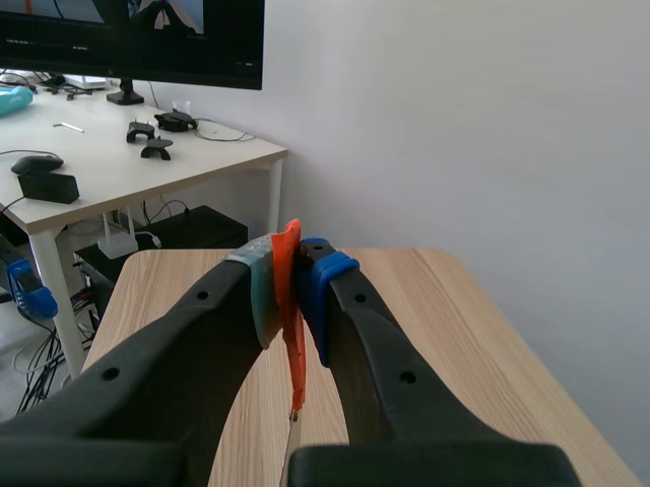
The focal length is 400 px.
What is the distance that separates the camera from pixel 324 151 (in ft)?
3.808

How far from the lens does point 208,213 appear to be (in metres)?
1.370

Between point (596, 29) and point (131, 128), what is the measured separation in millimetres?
1119

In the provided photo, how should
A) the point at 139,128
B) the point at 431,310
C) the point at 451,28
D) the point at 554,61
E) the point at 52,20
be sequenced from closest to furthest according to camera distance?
1. the point at 431,310
2. the point at 554,61
3. the point at 451,28
4. the point at 52,20
5. the point at 139,128

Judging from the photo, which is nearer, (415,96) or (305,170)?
(415,96)

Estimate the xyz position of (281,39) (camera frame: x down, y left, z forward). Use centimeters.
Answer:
(-57.5, 14.0, 111.9)

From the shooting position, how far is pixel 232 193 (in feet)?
4.536

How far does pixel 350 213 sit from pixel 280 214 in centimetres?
30.2

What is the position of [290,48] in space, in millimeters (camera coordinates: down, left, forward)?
(-544, 113, 1109)

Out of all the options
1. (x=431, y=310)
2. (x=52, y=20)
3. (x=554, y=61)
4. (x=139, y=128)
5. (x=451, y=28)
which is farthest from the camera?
(x=139, y=128)

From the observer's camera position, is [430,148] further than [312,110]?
No

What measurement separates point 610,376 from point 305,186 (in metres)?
0.932

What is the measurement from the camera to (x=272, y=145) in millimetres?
1247

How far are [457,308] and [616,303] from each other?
42.7 centimetres

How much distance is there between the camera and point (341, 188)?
1169 millimetres

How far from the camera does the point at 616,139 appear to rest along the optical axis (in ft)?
2.391

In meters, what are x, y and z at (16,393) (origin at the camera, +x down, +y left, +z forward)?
(0.493, 1.021, 1.272)

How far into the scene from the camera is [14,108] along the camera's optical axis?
1.277 metres

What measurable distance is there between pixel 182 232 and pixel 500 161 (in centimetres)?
92.9

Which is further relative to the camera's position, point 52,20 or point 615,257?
point 52,20

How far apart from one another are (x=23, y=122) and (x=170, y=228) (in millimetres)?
541

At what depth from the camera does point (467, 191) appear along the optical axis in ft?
3.070

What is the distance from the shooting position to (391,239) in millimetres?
1122
